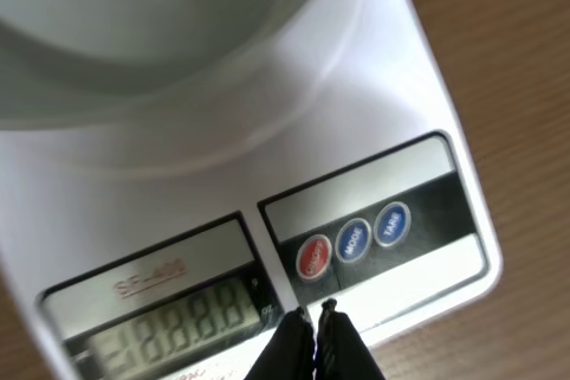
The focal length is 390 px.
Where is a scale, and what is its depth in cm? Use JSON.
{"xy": [412, 281], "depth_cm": 13.4}
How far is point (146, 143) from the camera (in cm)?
11.5
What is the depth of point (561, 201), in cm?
15.7
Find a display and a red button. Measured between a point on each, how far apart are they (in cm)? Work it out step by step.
Display: at (168, 327), depth: about 12.3 cm
Red button: at (315, 257), depth: about 12.8 cm
Difference in the image plane: about 5.2 cm
Depth difference = 12.8 - 12.3 = 0.5 cm
Straight-line distance = sqrt(difference in the image plane^2 + depth difference^2) = sqrt(5.2^2 + 0.5^2) = 5.2 cm
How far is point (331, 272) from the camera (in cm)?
12.9
